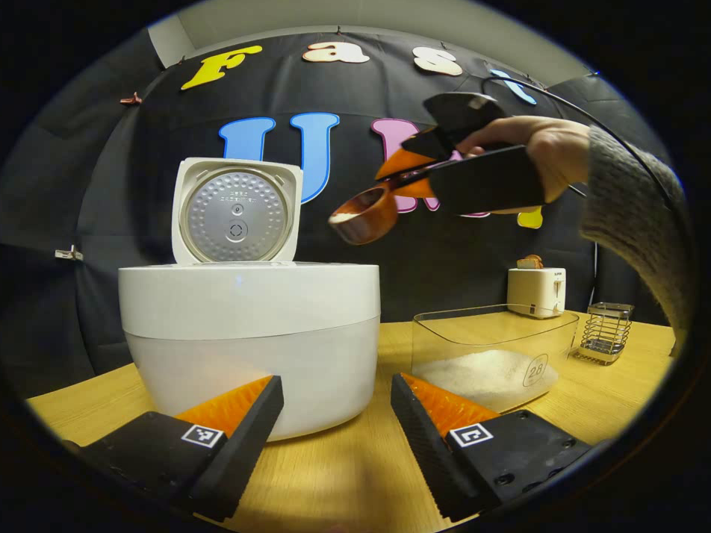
<question>Give the 3D distance separating the point at (251, 195) and the point at (392, 286). (Unit: centimetres)</question>
<answer>43.8 cm</answer>
<question>Could you estimate how far the point at (187, 163) is from the camera? (Unit: centimetres)</question>
<answer>29.1 cm</answer>
<question>Does the point at (243, 253) sit beyond the 50 cm mark from the camera?</question>
<answer>no</answer>
